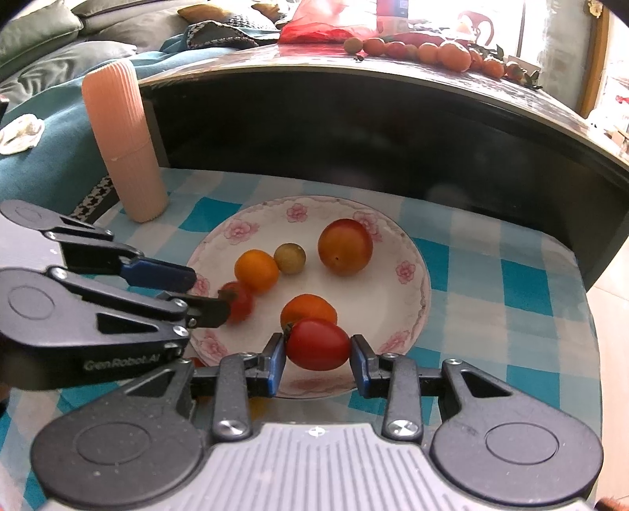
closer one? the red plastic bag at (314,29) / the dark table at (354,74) the dark table
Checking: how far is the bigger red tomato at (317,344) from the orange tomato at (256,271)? 0.096 m
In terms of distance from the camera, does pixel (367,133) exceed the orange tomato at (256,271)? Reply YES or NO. YES
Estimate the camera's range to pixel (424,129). 0.231 m
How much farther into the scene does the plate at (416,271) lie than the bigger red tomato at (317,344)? 0.074 m
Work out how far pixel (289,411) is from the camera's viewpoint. 0.174 m
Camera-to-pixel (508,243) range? 0.255 m
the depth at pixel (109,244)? 0.136 m
